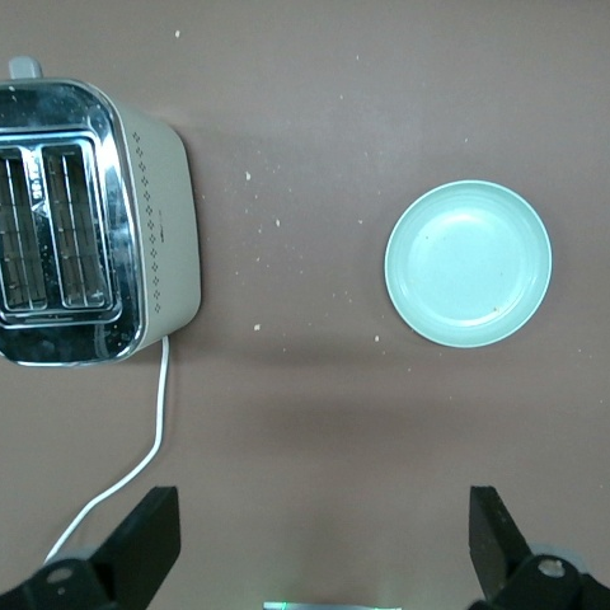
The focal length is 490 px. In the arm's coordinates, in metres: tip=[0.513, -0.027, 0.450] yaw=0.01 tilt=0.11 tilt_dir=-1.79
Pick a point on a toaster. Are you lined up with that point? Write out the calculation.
Toaster: at (75, 206)
Where the gripper would land: (358, 289)
Error right in the image ≈ -0.251 m
Error up in the image ≈ 0.105 m
Image right, in the arm's axes = (cos(yaw), sin(yaw)) = (cos(0.01), sin(0.01)) = (1.000, 0.010)
Image up, in the arm's axes = (-sin(yaw), cos(yaw)) = (-0.010, 1.000)
Move = error right × image right + error up × image up = -0.251 × (1.000, 0.010) + 0.105 × (-0.010, 1.000) = (-0.252, 0.102) m
Goal = tip + move = (0.513, -0.027) + (-0.252, 0.102) = (0.261, 0.075) m
Distance to move = √((-0.252)² + 0.102²) = 0.272 m
Lined up (within 0.02 m)? 0.272 ≥ 0.02, so no
